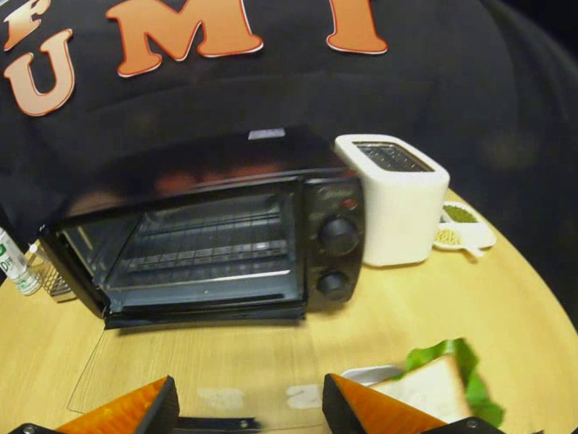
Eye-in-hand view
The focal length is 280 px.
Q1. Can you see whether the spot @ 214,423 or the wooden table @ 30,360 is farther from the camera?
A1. The wooden table.

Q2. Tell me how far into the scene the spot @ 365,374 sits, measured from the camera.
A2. ~21.0 centimetres.

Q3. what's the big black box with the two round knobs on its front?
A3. It's a toaster oven.

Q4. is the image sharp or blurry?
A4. Somewhat blurry

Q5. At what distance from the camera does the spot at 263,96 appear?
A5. ~63.1 centimetres.

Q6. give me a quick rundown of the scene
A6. A light wooden table holds kitchen appliances, with a dark backdrop and large orange letters behind them. There are also small dishes of food, a bottle at the left edge, and what looks like bread with a green leaf at the lower right. The orange-tipped gripper fingers show along the bottom.

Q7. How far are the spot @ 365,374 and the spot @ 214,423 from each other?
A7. ~14.6 centimetres.

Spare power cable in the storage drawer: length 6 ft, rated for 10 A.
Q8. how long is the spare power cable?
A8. The spare power cable is 6 ft long.

